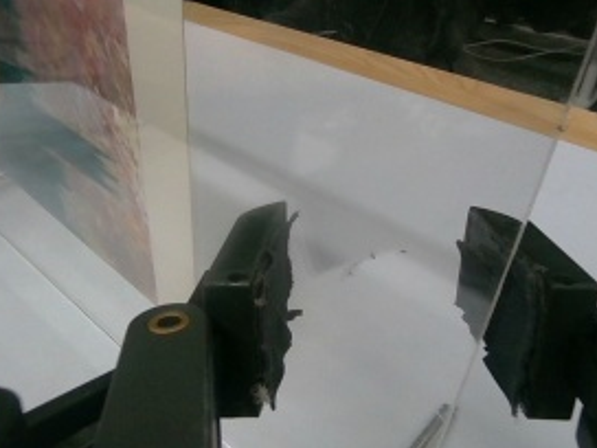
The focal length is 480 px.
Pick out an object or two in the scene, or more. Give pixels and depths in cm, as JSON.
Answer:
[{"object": "panel", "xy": [361, 124], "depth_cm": 7.6}]

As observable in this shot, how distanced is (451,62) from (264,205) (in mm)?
46

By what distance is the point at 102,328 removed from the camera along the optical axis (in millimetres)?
242

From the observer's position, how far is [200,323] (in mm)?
70

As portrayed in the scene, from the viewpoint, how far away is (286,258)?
94 millimetres

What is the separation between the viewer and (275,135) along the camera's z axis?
0.09 meters

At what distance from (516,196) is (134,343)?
0.06 meters

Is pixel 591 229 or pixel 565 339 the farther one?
pixel 591 229

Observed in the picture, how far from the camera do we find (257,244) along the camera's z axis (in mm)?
84

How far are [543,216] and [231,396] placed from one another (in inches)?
10.03

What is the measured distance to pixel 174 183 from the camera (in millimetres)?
124

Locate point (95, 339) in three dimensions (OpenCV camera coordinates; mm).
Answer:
(-97, 56, 237)

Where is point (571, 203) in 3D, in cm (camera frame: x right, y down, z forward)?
(16.9, -1.3, 28.2)

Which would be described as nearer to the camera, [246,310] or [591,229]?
[246,310]

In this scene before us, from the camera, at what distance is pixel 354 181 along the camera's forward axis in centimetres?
8.1

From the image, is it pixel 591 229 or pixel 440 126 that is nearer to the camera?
pixel 440 126

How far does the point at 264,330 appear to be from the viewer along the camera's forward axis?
0.08 metres
